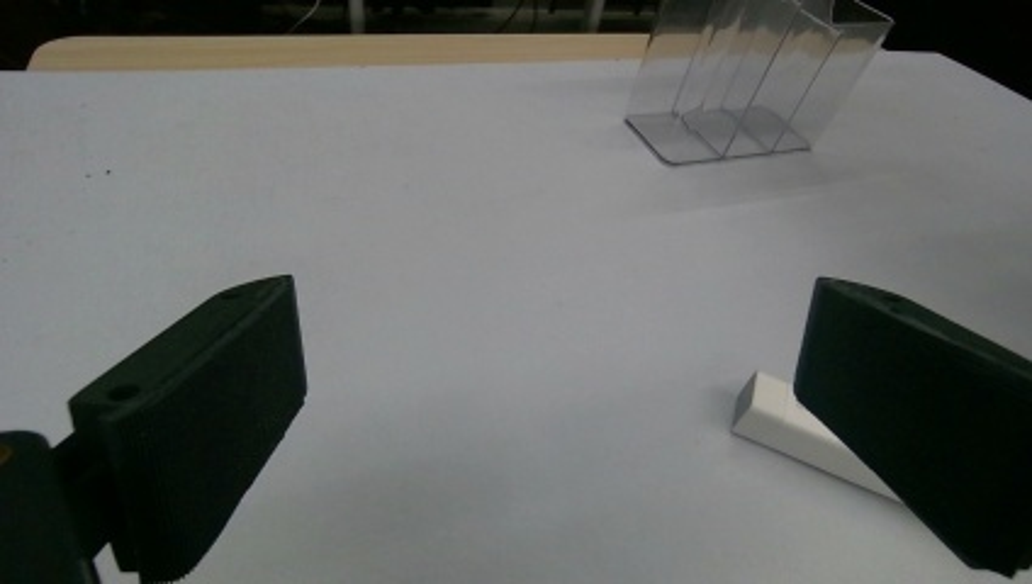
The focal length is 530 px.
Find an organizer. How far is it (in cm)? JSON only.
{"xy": [753, 64], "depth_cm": 30.2}
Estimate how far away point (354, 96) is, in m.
0.331
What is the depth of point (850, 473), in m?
0.192
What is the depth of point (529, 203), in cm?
28.4
